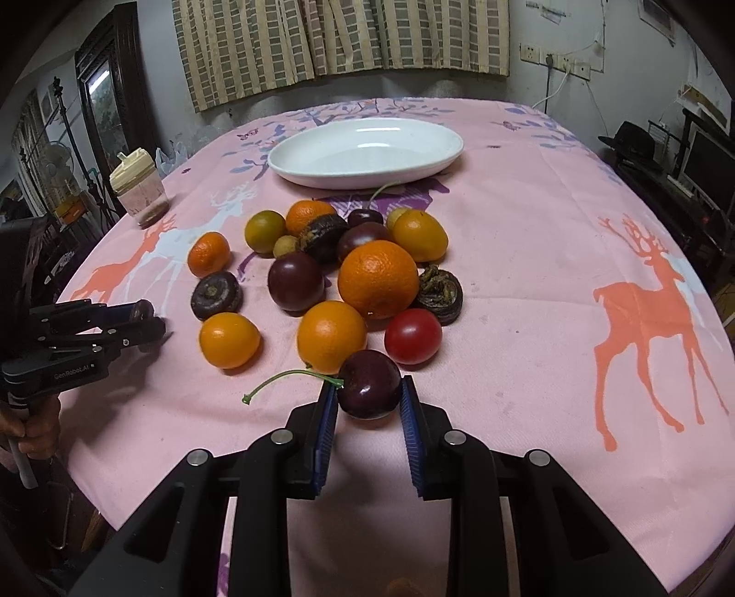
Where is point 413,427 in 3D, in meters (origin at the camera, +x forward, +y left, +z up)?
(0.084, -0.014, -0.036)

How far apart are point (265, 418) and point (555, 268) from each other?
0.224m

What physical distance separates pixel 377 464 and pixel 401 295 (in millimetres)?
85

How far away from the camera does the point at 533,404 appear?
0.406ft

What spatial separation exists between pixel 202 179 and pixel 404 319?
0.479 metres

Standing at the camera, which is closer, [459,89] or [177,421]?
[177,421]

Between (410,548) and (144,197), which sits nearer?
(410,548)

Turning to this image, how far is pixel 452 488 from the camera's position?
6.2 cm

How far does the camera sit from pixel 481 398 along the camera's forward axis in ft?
0.431

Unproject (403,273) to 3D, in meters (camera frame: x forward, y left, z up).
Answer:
(0.144, -0.018, 0.020)

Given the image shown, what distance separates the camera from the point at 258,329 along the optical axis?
0.167 metres

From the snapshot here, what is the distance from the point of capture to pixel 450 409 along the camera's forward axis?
0.428ft

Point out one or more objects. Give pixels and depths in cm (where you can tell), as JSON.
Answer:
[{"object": "red tomato", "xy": [413, 335], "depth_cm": 13.9}, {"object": "shiny dark red cherry", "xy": [370, 390], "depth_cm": 11.2}, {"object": "white oval plate", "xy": [293, 168]}]

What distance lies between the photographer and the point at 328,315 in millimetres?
141

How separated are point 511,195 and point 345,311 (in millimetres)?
236

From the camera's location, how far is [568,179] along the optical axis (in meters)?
0.273

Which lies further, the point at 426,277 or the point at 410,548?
the point at 426,277

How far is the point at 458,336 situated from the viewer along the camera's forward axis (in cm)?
16.0
